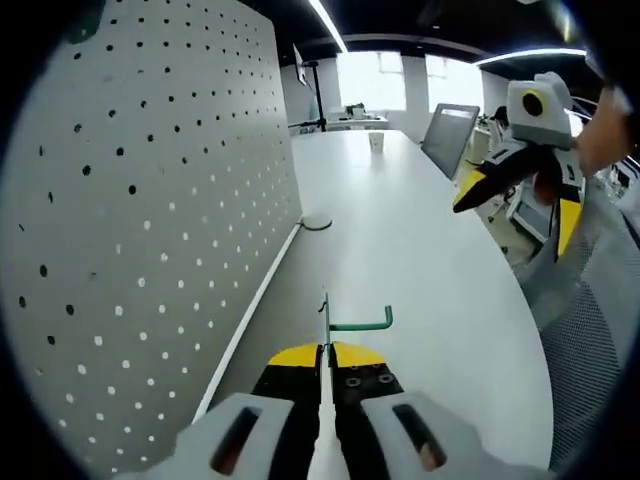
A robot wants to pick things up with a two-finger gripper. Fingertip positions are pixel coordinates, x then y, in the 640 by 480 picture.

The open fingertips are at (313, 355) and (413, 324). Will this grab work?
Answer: Yes

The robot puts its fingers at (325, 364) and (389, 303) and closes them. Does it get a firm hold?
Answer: Yes

